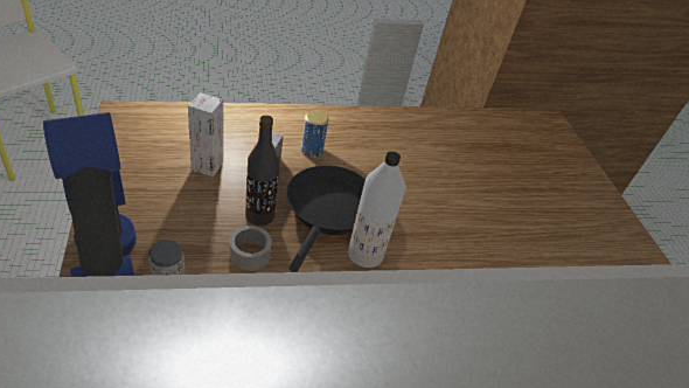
closest to lens, the bottle at (262,177) or the pan at (324,202): The bottle.
depth at point (382,118): 1.81 m.
range to the can at (314,133): 1.55 m.
